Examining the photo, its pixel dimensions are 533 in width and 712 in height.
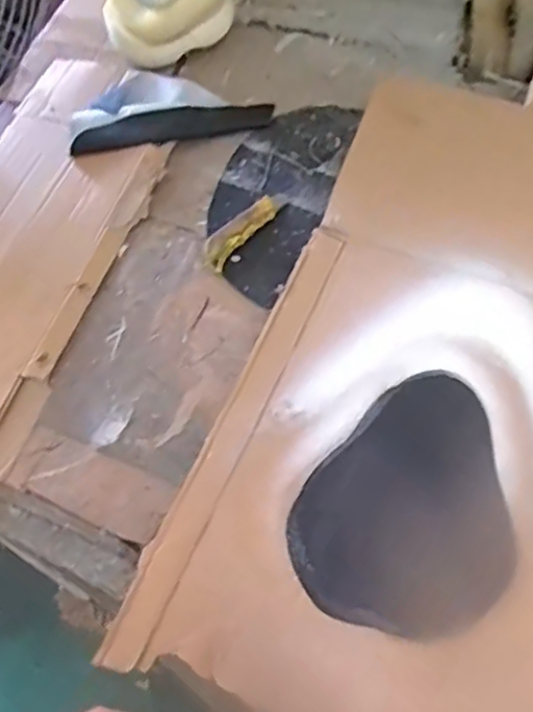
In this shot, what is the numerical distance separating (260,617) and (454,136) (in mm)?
615

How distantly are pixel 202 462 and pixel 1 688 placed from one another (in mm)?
1076

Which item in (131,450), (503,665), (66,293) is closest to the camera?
(503,665)

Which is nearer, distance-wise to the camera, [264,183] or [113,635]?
[113,635]

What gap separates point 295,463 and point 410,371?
0.175 m

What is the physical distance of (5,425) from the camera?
75.9cm

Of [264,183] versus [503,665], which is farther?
[264,183]

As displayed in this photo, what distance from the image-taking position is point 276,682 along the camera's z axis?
2.108ft

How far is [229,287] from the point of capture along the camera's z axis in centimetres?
80.2

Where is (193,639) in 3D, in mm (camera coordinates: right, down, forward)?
(-75, 289, 657)

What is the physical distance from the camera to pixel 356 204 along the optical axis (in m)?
0.822

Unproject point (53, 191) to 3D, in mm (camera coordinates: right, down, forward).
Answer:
(-294, -228, 889)

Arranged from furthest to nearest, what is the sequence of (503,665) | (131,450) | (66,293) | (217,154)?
(217,154), (66,293), (131,450), (503,665)

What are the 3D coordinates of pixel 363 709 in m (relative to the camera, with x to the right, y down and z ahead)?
(0.095, 0.343, 0.621)

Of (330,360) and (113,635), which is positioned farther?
(330,360)

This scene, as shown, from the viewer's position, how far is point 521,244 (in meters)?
0.775

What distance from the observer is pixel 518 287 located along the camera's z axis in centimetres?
76.5

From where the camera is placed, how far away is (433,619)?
0.644 metres

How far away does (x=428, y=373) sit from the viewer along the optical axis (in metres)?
0.732

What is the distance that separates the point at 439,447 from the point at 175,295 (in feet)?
1.215

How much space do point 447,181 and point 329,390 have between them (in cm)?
31.0

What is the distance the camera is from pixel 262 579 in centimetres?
67.6

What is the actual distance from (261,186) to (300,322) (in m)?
0.229
